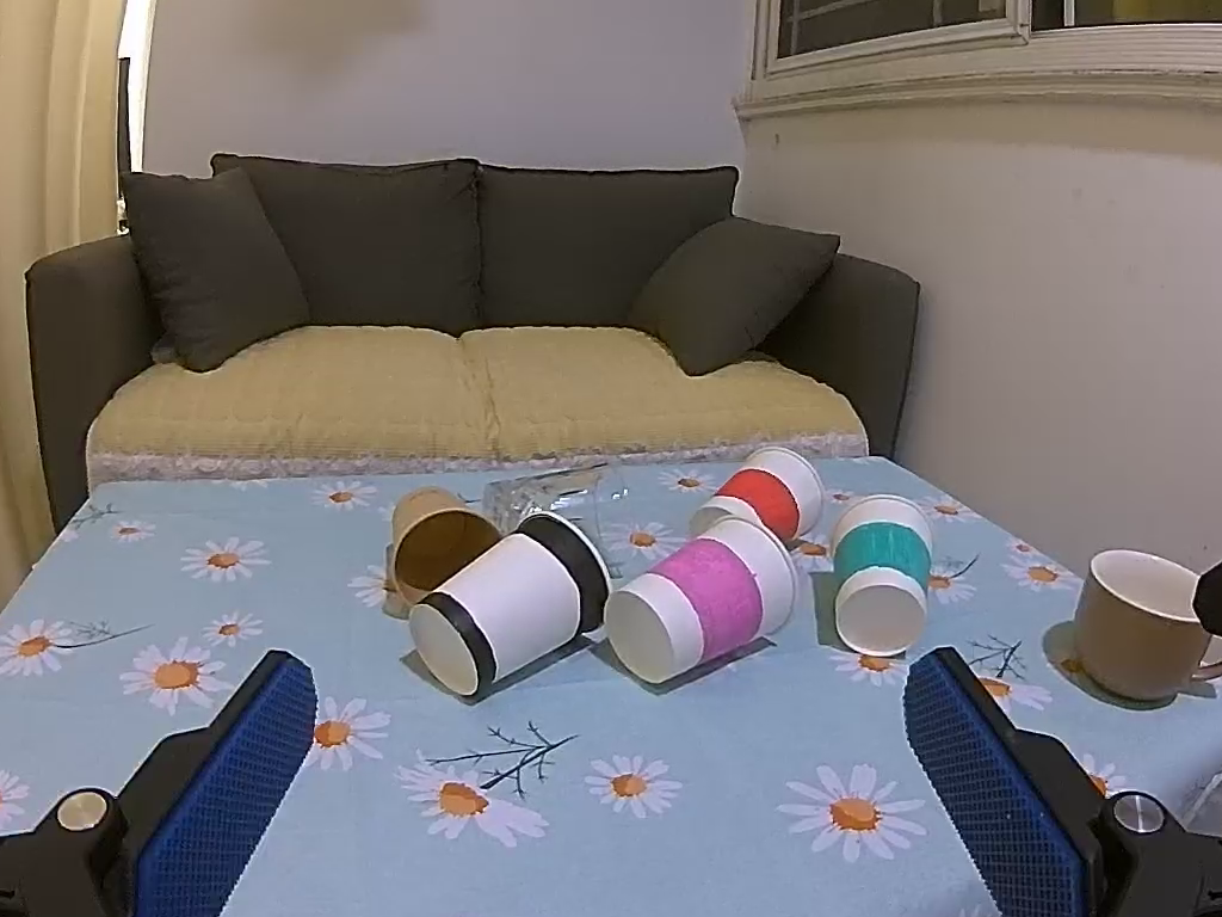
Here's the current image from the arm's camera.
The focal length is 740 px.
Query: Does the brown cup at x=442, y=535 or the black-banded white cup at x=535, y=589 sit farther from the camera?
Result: brown cup
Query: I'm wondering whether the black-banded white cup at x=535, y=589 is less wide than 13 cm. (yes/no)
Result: yes
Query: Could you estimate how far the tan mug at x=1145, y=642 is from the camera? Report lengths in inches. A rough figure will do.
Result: 13
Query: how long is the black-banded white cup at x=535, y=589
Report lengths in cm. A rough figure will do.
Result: 11
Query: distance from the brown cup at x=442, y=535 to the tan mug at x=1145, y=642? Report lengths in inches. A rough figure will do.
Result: 17
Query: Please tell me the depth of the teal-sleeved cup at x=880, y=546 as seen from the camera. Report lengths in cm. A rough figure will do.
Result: 42
